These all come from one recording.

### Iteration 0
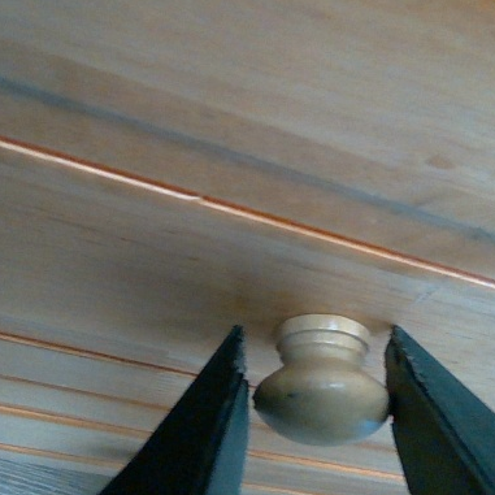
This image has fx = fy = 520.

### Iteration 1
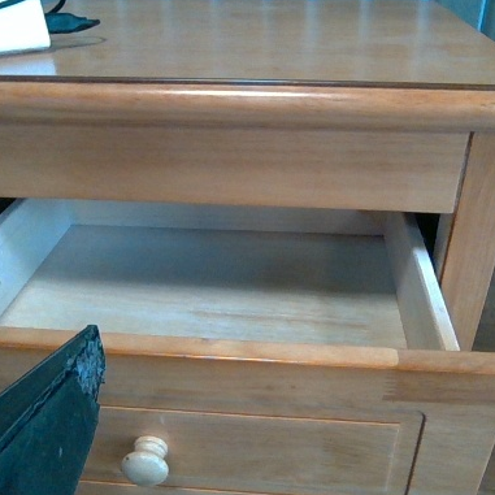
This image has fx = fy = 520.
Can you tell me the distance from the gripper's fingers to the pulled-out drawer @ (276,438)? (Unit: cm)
20.2
